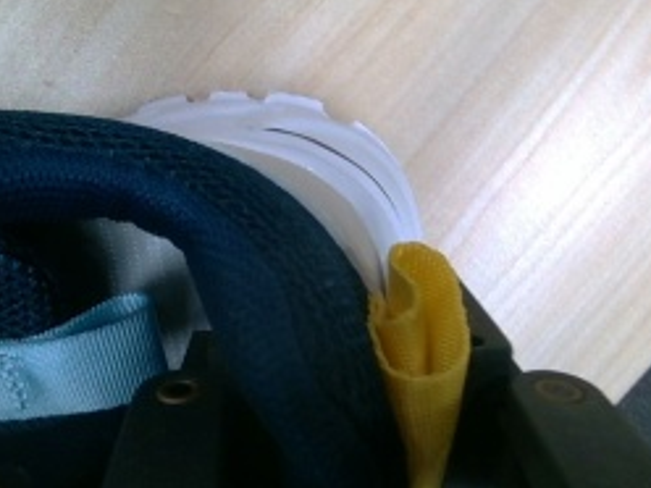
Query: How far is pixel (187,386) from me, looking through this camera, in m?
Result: 0.08 m.
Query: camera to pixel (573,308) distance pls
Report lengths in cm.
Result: 18 cm.
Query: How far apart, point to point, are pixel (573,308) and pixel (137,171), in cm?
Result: 15 cm.
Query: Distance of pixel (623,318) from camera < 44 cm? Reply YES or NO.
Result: YES.
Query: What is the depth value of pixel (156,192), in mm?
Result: 74 mm.
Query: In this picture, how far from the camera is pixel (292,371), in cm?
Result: 7 cm.
